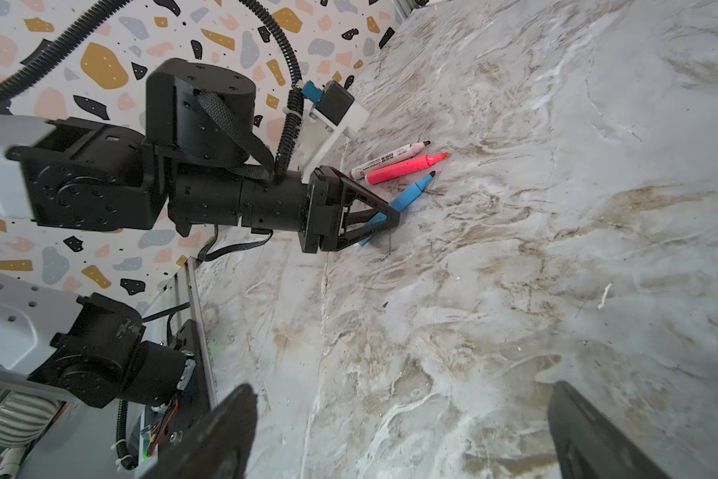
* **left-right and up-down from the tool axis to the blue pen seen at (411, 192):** 13 millimeters to the right and 61 millimeters down
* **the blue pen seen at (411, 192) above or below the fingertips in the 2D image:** above
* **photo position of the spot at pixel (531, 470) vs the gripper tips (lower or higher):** lower
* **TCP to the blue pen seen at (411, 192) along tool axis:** 281 millimeters
